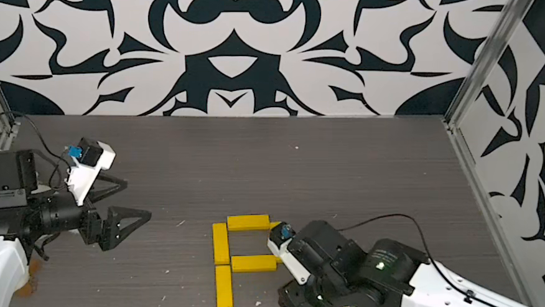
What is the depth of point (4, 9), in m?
1.032
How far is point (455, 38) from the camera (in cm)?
109.0
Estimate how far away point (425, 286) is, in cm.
51.9
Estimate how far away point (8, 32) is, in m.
1.066
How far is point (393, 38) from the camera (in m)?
1.105
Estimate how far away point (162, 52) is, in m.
1.129
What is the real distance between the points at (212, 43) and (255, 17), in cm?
11.6
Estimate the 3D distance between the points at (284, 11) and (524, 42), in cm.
51.4
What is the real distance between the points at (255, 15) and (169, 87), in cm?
28.3
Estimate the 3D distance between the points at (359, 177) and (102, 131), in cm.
66.2
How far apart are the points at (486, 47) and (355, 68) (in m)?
0.295
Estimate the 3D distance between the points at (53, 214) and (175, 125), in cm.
62.0
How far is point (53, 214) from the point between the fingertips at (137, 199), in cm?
14.1
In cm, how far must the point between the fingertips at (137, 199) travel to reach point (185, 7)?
49.0
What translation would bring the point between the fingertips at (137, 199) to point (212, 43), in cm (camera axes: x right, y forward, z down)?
12.1, 34.2, -34.2
